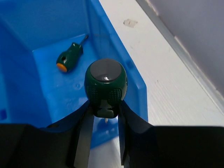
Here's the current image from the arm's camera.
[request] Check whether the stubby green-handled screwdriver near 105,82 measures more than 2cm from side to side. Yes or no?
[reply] yes
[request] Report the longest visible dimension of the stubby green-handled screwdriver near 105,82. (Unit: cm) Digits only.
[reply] 5
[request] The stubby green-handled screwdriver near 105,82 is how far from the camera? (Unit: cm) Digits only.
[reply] 10
